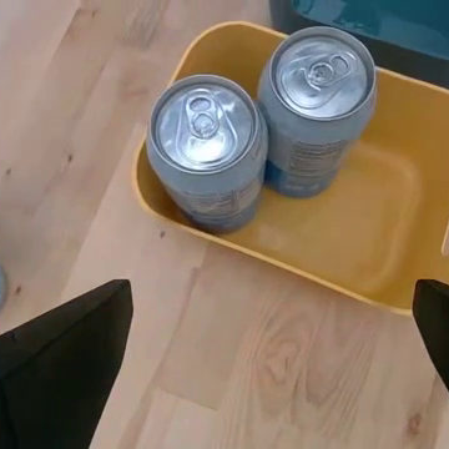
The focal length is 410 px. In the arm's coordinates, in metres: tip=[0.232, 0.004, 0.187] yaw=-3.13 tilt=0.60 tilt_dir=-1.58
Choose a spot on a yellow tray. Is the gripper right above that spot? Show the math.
Yellow tray: pixel (369, 237)
Going straight down, the gripper lands at: (256, 320)
Offset right in the image ≈ 0.089 m
Offset up in the image ≈ 0.062 m
Image right, in the arm's axes = (cos(yaw), sin(yaw)) = (cos(-3.13), sin(-3.13)) = (-1.000, -0.012)
Image up, in the arm's axes = (-sin(yaw), cos(yaw)) = (0.012, -1.000)
Move = offset right * image right + offset up * image up = 0.089 * (-1.000, -0.012) + 0.062 * (0.012, -1.000) = (-0.088, -0.063) m
Target = tip + move = (0.232, 0.004) + (-0.088, -0.063) = (0.144, -0.059) m
Distance to move = sqrt((-0.088)^2 + (-0.063)^2) = 0.108 m
Lined up (within 0.02 m)? 0.108 >= 0.02, so no
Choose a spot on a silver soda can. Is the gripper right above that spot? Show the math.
Silver soda can: pixel (317, 87)
Going straight down, the gripper lands at: (256, 320)
Offset right in the image ≈ 0.027 m
Offset up in the image ≈ 0.111 m
Image right, in the arm's axes = (cos(yaw), sin(yaw)) = (cos(-3.13), sin(-3.13)) = (-1.000, -0.012)
Image up, in the arm's axes = (-sin(yaw), cos(yaw)) = (0.012, -1.000)
Move = offset right * image right + offset up * image up = 0.027 * (-1.000, -0.012) + 0.111 * (0.012, -1.000) = (-0.026, -0.111) m
Target = tip + move = (0.232, 0.004) + (-0.026, -0.111) = (0.206, -0.107) m
Distance to move = sqrt((-0.026)^2 + (-0.111)^2) = 0.114 m
Lined up (within 0.02 m)? 0.114 >= 0.02, so no
